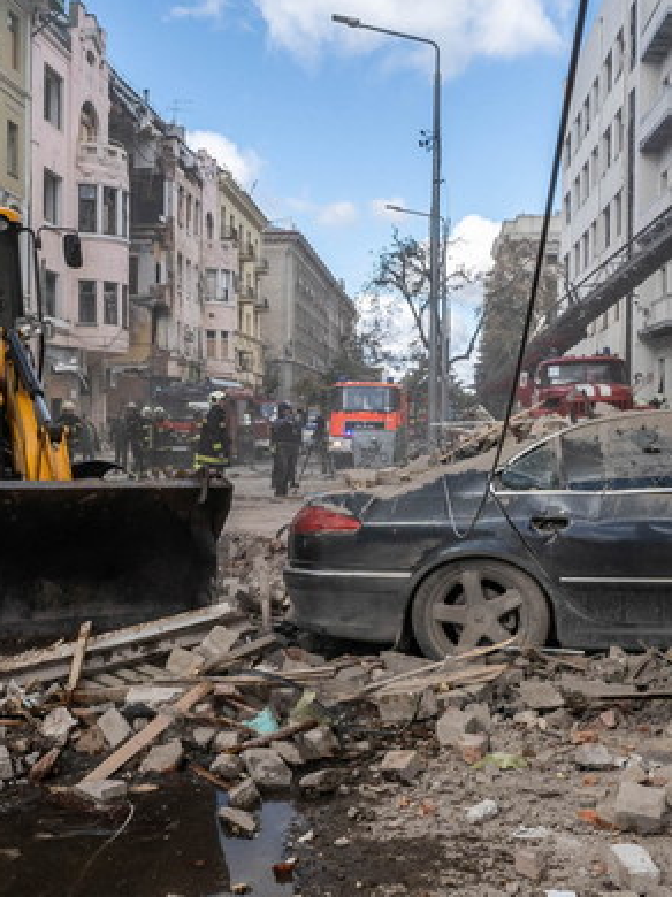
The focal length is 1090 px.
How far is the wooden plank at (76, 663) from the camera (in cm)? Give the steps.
Opposite edges: (86, 622), (68, 695)
True size: about 39.6 cm
Size in the image = sqrt((86 - 68)^2 + (695 - 622)^2) = 75 px
Depth = focal length * true size / size in the image = 1090 * 39.6 / 75 = 575.5 cm
